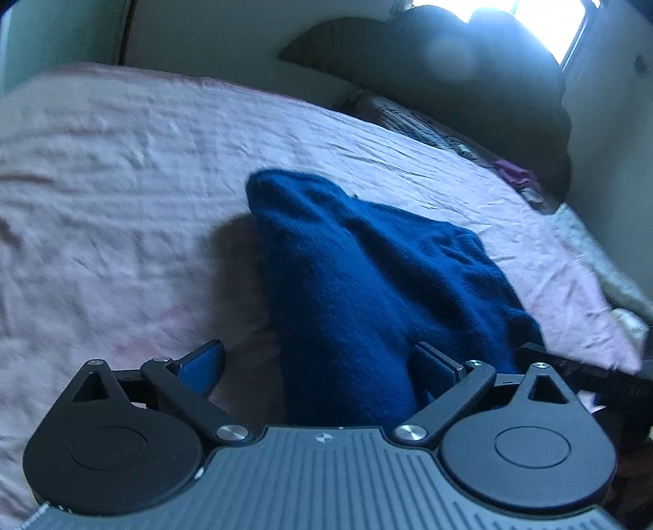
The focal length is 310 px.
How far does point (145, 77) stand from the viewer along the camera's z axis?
379 mm

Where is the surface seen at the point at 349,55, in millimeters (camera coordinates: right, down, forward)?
(113, -943, 1069)

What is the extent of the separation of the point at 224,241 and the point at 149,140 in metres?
0.165

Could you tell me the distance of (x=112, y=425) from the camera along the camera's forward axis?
5.4 cm

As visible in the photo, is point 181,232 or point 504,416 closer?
point 504,416

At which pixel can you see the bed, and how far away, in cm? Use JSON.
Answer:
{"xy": [123, 184], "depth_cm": 19.6}

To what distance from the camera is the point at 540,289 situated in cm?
34.9

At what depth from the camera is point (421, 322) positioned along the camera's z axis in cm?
15.3

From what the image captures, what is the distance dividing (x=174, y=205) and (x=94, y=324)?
111 millimetres

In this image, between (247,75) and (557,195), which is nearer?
(247,75)

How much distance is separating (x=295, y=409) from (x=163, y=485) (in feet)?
0.273

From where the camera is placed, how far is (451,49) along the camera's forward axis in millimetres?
1041

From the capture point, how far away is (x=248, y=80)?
3.645 ft

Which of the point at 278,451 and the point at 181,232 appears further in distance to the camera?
the point at 181,232

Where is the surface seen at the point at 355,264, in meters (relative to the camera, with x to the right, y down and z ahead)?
(0.016, -0.004, 0.150)

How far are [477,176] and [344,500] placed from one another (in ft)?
2.421

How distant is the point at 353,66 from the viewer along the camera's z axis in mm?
1108

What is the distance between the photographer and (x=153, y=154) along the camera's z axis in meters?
0.236
